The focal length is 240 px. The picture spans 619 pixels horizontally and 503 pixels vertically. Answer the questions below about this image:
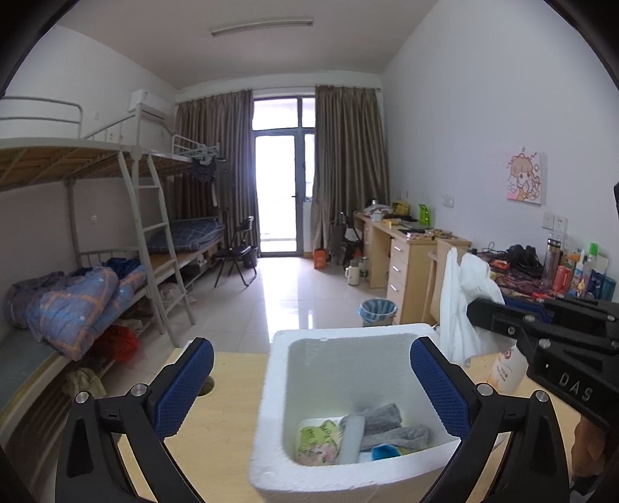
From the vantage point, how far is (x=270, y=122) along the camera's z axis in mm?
3158

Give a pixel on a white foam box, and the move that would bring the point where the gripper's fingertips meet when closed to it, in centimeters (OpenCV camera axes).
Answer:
(271, 406), offset (-2.8, 6.4, 1.9)

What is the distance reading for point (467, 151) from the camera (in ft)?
4.565

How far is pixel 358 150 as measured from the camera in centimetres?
315.3

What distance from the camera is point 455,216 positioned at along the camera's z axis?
171.1 centimetres

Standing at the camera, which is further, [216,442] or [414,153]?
[414,153]

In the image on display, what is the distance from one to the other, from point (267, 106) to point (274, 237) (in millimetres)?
2166

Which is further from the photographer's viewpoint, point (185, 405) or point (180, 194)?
point (180, 194)

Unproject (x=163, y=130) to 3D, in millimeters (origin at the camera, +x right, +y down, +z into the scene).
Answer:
(-2277, -2138, 2672)

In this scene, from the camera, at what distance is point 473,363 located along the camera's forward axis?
1.218ft

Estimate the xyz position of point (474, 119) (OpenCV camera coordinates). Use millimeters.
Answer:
(1213, -1112, 1188)

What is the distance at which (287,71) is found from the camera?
276.3cm

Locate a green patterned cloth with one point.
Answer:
(317, 441)

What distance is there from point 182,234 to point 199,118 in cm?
194.2

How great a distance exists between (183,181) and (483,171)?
151.27 inches

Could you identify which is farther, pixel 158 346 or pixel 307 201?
pixel 307 201

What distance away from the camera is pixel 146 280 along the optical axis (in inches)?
58.37

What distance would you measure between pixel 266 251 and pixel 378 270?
191.7cm

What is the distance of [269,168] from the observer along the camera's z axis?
3379mm

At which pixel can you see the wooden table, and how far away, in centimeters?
(217, 426), 27.2 centimeters
